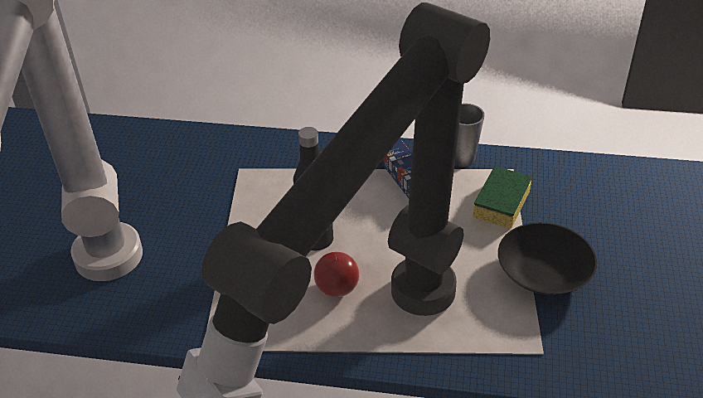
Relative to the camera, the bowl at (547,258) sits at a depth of 1.40 meters.
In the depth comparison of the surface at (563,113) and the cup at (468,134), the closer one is the cup at (468,134).
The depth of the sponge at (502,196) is 1.47 meters.
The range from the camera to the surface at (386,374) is 1.25 meters.
